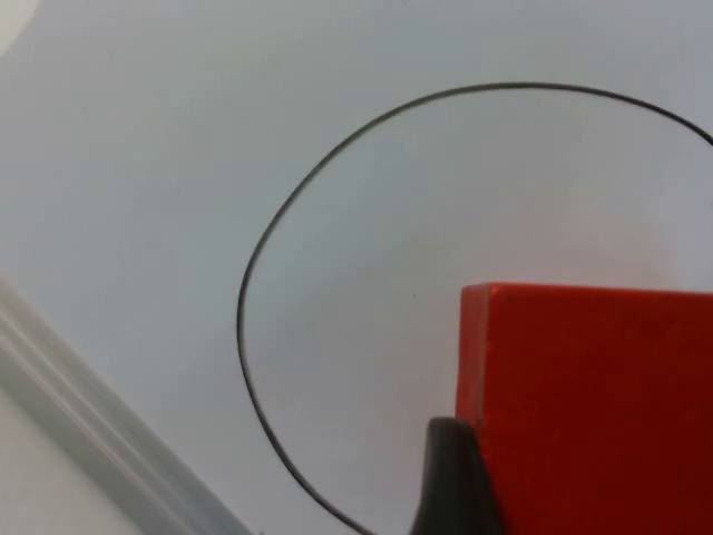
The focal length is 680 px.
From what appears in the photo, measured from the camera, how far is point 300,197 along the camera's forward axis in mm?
162

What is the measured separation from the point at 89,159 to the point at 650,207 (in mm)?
133

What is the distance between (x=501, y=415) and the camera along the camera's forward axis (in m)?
0.105

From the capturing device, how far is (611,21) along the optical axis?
16.1 cm

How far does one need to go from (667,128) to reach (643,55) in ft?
0.060

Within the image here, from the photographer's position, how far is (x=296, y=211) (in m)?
0.162

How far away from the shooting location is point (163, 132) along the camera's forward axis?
0.165 m

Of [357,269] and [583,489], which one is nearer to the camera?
[583,489]

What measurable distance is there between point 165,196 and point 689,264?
123 mm

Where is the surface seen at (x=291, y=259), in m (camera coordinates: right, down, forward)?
(-0.015, -0.007, 0.162)

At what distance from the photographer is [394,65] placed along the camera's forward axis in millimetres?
163

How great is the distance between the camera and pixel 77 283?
164 millimetres

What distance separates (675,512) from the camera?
0.104m

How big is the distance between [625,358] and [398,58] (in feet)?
0.306

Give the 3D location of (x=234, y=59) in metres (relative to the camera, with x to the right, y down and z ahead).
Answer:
(-0.029, -0.055, 0.166)

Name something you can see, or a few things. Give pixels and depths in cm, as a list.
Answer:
- red cube [591, 406]: 10.5 cm

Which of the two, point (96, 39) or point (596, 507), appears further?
point (96, 39)
